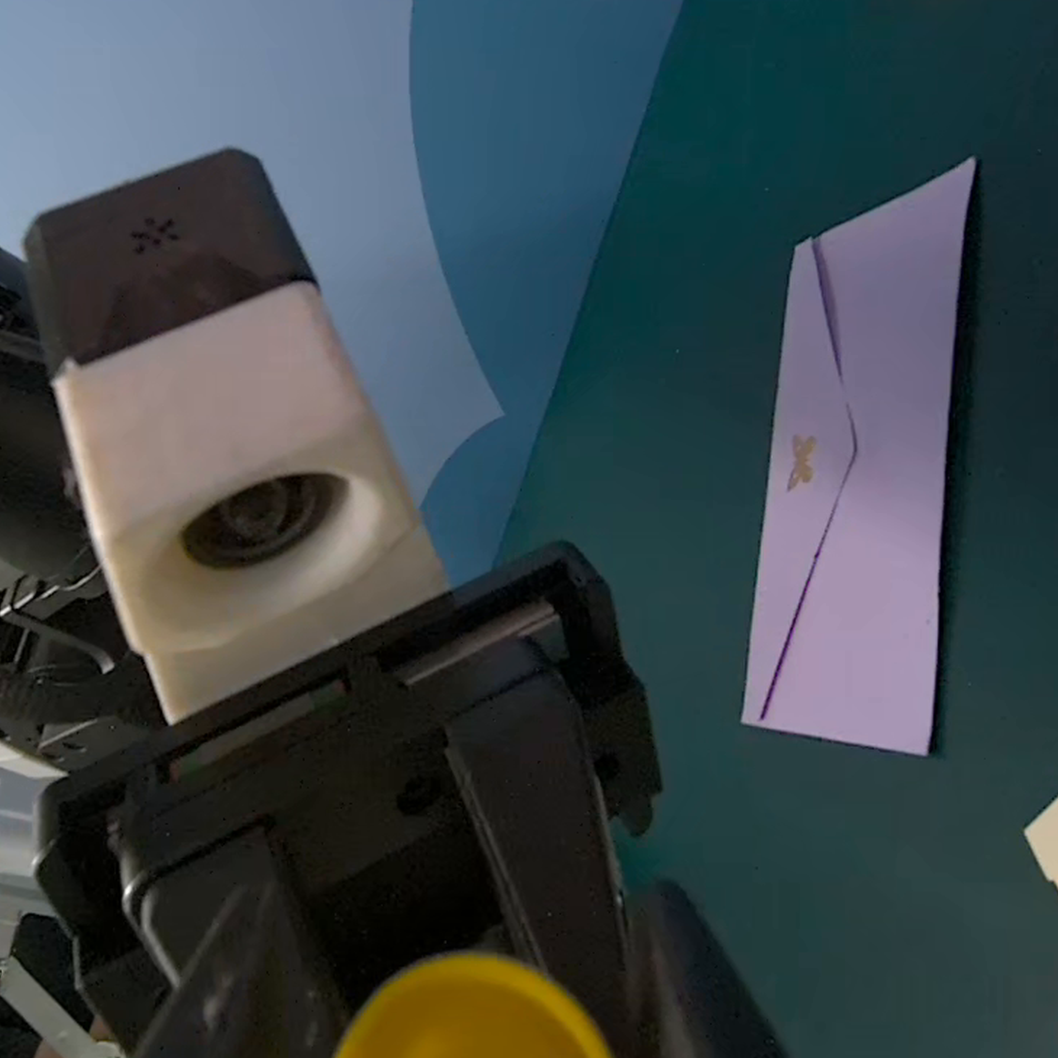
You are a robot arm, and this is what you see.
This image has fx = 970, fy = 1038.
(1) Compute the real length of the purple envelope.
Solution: 21.7cm
